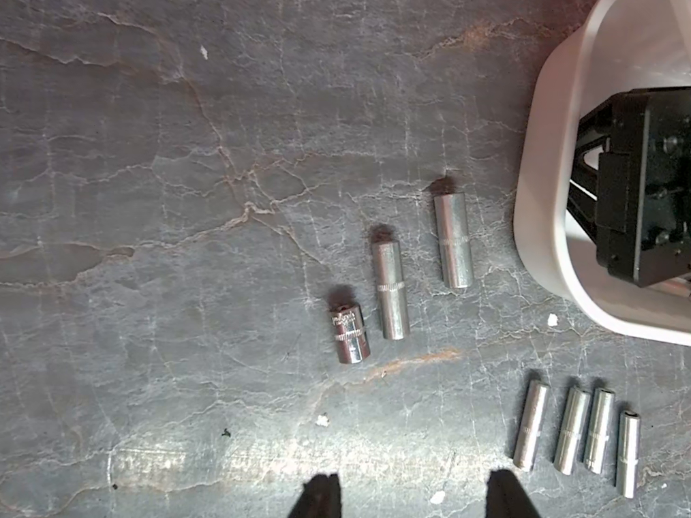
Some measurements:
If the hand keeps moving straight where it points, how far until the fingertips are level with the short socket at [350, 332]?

The axial distance from the jaws to the short socket at [350, 332] is 0.124 meters.

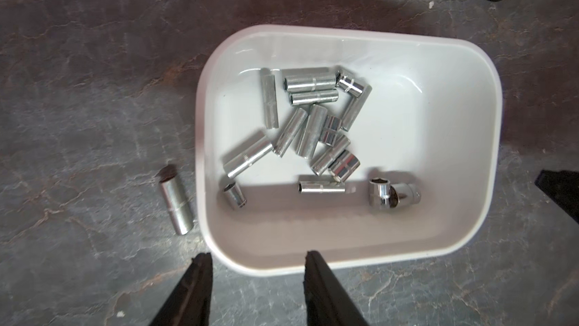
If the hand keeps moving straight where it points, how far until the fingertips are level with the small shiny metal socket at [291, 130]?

The axial distance from the jaws to the small shiny metal socket at [291, 130] is 0.134 meters.

